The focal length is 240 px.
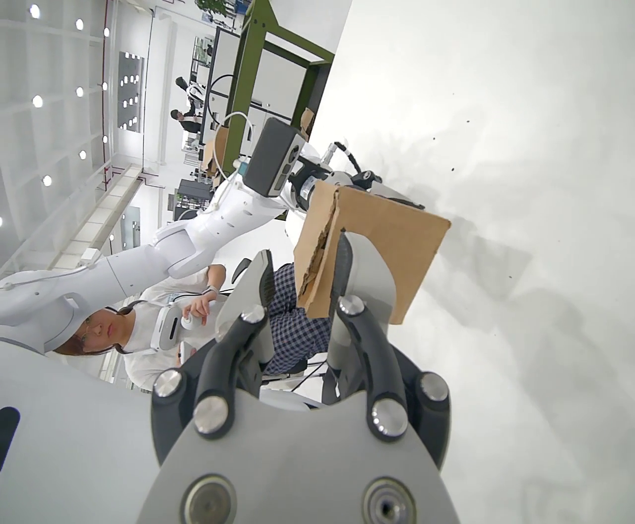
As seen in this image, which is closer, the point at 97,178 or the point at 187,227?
the point at 187,227

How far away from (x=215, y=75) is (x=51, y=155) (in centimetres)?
480.9

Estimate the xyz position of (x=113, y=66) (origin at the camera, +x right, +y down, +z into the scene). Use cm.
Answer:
(-423.7, -401.8, 483.5)

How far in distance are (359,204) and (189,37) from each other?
6.902m

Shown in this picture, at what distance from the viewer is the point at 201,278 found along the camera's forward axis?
0.969 meters

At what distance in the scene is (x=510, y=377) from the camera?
7.57 inches

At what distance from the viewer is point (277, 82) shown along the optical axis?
3.853 ft

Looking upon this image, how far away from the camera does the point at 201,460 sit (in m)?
0.047

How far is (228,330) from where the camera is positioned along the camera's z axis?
3.10 inches

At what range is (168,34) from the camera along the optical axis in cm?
477.1

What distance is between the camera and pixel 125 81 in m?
5.067

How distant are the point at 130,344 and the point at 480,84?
3.486ft

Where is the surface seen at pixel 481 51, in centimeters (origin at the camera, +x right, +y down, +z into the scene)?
(19.1, -21.2, 23.0)

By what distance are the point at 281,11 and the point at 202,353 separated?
4179mm

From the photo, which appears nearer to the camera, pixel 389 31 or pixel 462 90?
pixel 462 90

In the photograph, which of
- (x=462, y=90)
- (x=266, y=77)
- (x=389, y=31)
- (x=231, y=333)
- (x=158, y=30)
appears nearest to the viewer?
(x=231, y=333)

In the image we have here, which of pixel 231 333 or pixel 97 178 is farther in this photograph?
pixel 97 178

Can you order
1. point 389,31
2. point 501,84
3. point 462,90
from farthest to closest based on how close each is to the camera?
point 389,31, point 462,90, point 501,84

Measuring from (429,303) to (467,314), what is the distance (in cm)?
4.5

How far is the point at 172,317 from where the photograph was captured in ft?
2.604

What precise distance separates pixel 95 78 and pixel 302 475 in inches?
297.68

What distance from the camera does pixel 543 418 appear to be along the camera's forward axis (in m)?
0.165

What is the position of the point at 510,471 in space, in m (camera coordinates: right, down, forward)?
(0.184, 0.199, 0.178)
